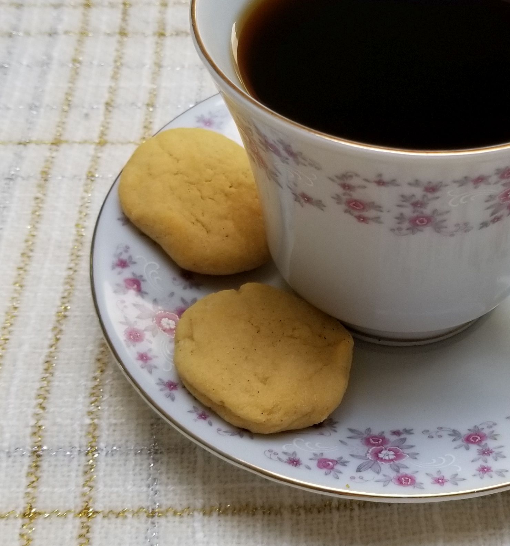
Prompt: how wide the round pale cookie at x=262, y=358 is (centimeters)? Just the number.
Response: 4.7

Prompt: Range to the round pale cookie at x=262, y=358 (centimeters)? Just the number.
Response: 25.2

